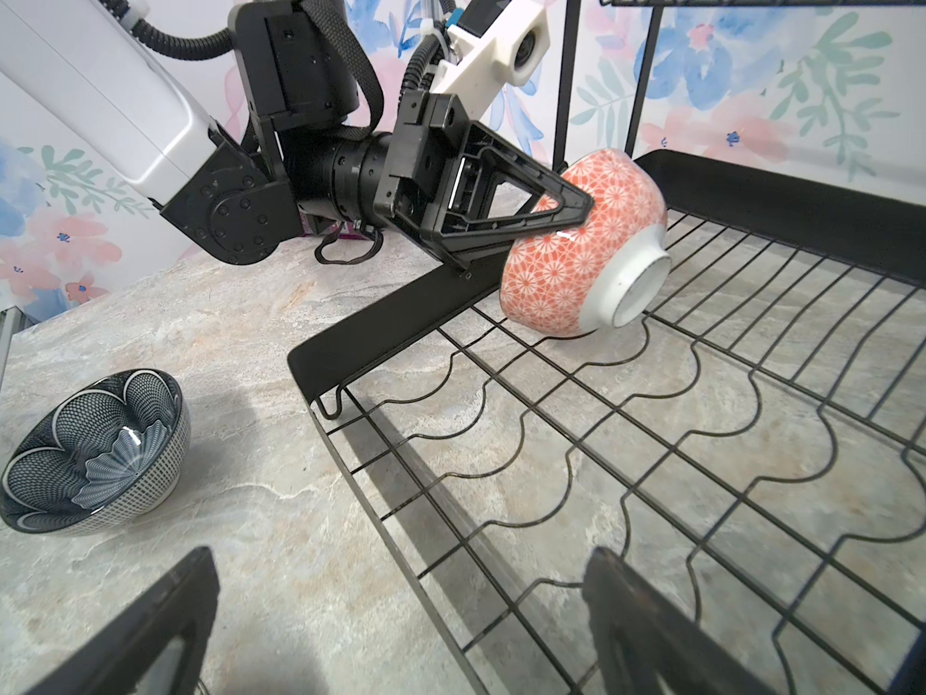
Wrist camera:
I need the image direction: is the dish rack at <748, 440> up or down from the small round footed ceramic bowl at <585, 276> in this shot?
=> down
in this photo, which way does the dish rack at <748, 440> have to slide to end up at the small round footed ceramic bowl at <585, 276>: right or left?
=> left
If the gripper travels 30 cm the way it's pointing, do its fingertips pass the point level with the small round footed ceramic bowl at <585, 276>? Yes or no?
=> yes
